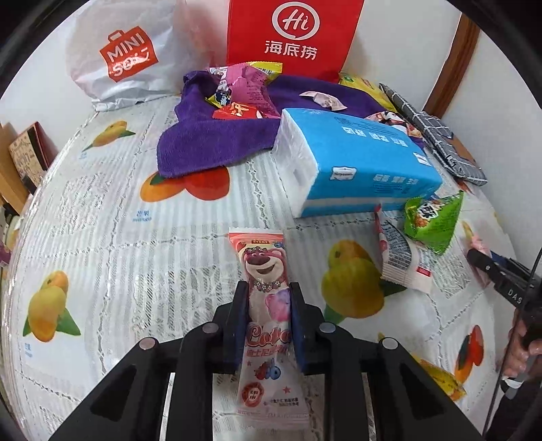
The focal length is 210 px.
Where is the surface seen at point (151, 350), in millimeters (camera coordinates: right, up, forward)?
(-43, -43, 60)

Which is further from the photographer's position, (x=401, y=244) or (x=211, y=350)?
(x=401, y=244)

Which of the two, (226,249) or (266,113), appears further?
(266,113)

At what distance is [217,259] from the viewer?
0.135 metres

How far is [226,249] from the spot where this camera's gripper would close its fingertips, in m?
0.038

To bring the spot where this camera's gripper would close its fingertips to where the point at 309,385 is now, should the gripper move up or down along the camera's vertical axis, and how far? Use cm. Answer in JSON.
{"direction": "down", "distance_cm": 5.2}

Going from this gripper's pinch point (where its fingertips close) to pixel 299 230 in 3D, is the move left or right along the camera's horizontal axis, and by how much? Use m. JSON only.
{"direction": "right", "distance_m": 0.025}

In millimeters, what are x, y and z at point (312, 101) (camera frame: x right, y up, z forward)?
(79, 232, 301)

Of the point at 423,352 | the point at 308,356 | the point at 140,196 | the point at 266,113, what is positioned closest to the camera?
the point at 308,356

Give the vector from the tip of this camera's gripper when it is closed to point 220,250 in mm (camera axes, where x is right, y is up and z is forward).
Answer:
(-32, 25, 9)

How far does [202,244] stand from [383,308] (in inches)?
5.42

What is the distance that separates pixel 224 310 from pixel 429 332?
16.1 centimetres

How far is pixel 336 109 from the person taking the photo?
0.947 ft

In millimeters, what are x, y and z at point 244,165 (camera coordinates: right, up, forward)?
(-21, 66, 188)

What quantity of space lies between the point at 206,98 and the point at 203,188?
156 millimetres

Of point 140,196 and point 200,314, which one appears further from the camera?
point 140,196

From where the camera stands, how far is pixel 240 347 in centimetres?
7.8

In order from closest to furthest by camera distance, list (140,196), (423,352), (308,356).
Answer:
1. (308,356)
2. (423,352)
3. (140,196)

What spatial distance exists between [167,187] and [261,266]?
113 mm

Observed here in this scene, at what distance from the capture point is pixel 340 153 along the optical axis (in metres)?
0.126

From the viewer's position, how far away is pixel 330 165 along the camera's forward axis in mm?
119

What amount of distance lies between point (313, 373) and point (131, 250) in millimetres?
139

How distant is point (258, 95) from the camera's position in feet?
0.702

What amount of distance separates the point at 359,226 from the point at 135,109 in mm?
368

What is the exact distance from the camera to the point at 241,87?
0.662ft

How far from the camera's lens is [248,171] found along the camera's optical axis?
0.184 m

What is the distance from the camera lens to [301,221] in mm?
162
